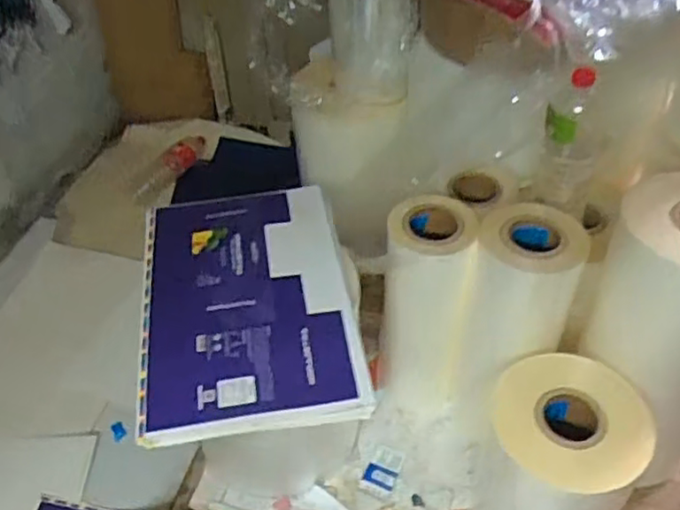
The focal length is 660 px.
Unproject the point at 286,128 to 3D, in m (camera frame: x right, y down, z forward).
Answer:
(-0.175, -0.412, 2.154)

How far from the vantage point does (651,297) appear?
1.00 metres

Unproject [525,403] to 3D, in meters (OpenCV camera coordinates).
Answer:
(0.264, 0.211, 0.941)

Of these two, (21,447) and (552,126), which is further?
(21,447)

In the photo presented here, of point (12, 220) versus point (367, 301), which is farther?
point (12, 220)

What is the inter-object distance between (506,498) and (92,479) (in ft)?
2.69

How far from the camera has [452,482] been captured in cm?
116.7

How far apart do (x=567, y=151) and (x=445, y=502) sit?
62.1 centimetres

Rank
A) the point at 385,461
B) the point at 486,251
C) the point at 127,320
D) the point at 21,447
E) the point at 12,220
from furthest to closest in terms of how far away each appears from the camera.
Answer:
the point at 12,220 > the point at 127,320 > the point at 21,447 > the point at 385,461 > the point at 486,251

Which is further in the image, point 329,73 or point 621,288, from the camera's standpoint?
point 329,73

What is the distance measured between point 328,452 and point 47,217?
1.21 m

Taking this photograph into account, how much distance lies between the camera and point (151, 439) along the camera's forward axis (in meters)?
0.81

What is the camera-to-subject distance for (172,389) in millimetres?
854

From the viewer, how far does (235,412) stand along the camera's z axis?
0.83 metres

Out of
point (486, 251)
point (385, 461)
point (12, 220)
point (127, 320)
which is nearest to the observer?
point (486, 251)

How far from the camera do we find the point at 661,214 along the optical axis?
886 mm

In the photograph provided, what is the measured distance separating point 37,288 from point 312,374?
3.729ft

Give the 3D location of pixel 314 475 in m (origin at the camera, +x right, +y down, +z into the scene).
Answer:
(-0.045, 0.398, 1.189)

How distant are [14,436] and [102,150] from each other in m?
0.96

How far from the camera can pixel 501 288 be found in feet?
3.11

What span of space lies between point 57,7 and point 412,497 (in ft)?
5.53

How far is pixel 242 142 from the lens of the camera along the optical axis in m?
2.25

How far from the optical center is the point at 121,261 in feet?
5.63
